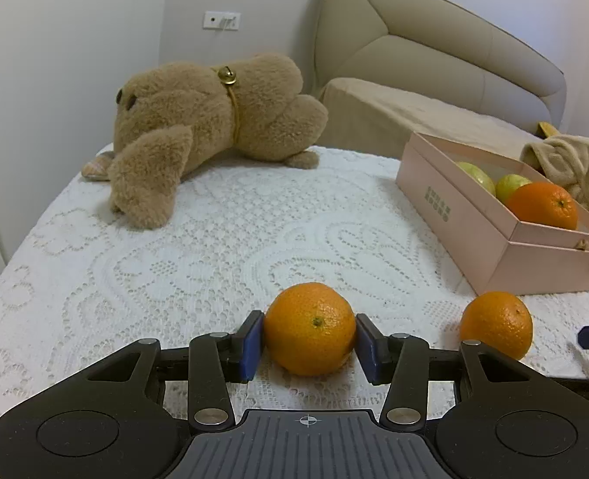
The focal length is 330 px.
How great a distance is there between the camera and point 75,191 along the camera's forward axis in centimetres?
24.7

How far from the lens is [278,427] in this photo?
5.6cm

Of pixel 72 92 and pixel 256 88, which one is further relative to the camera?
pixel 72 92

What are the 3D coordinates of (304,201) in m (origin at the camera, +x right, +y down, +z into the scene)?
(0.009, -0.035, 0.295)

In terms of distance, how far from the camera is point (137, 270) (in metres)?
0.18

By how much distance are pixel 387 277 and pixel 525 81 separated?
81.11 inches

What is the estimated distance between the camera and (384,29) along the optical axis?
4.033 ft

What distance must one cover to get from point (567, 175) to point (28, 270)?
1.917ft

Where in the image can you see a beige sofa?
[436,60]

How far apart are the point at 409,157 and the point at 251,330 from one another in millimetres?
293

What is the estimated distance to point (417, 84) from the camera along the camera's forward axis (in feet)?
4.45

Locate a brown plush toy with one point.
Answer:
(200, 120)

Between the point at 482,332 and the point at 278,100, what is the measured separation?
0.26 m

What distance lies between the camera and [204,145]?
0.878 feet

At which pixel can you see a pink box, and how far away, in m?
[458, 204], 0.253 m

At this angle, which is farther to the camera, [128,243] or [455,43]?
[455,43]

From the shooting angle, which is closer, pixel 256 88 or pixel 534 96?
pixel 256 88

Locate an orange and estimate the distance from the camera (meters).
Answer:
(310, 327), 0.123 meters

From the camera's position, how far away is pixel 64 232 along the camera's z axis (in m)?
0.20

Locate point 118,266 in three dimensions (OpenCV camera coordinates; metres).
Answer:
(-0.112, 0.016, 0.184)

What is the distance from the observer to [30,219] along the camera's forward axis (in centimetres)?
46.6

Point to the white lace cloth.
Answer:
(218,233)
